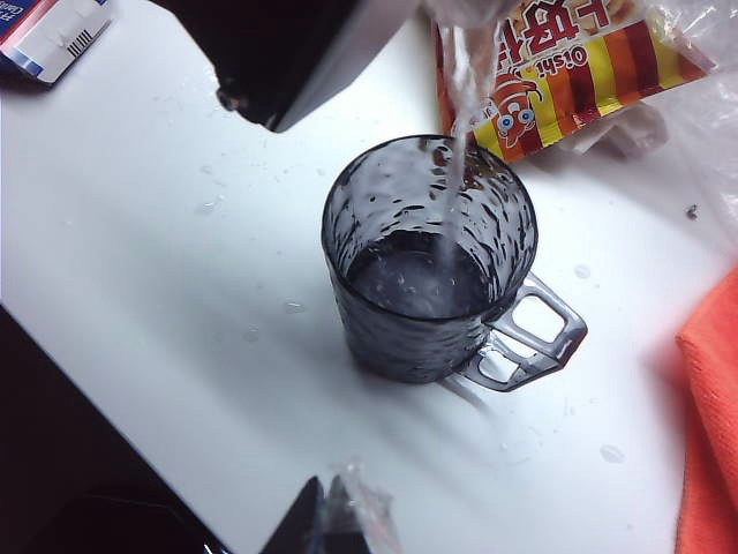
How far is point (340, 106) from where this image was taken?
0.332 meters

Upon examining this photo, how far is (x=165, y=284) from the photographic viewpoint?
0.928ft

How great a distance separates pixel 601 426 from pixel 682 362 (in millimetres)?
55

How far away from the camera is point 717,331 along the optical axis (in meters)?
0.257

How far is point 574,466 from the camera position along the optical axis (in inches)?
9.63

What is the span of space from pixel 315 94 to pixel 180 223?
212 millimetres

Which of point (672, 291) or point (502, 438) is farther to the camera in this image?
point (672, 291)

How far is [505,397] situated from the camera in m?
0.258

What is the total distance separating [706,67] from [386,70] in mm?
180

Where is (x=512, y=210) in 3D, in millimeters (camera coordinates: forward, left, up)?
(203, -53, 25)

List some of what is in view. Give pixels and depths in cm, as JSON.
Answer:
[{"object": "cup", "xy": [429, 260], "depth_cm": 27.2}]

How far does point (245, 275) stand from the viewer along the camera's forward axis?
0.285 metres

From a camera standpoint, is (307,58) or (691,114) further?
(691,114)

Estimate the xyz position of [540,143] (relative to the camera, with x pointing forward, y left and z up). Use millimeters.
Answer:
(297, -93, 74)

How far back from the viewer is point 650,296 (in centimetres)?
27.9

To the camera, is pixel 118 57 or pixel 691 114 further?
pixel 118 57

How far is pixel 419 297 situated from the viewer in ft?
0.891

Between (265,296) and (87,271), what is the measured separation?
99mm
